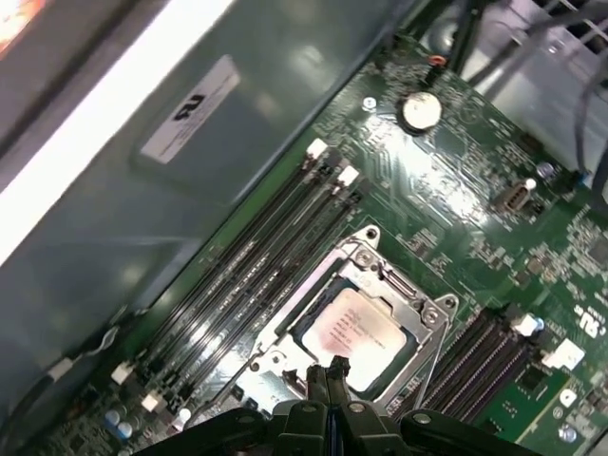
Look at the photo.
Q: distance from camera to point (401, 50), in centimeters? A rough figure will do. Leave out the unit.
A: 20
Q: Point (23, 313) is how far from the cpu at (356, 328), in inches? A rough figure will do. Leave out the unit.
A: 6
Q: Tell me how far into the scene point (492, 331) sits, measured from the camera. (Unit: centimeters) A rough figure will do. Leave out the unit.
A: 20
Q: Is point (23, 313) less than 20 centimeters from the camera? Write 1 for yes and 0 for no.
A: 1
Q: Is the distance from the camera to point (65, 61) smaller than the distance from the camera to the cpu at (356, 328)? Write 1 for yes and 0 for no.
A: 1
